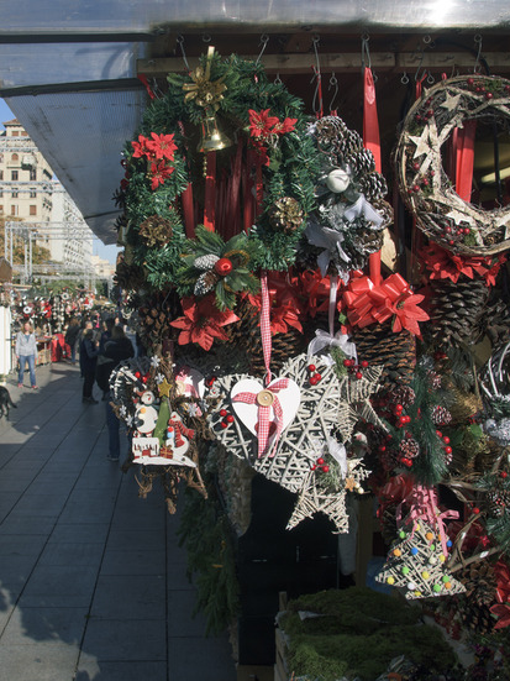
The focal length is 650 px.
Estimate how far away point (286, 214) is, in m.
1.715
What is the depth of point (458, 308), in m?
1.864
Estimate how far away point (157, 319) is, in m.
2.215
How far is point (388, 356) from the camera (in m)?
1.945
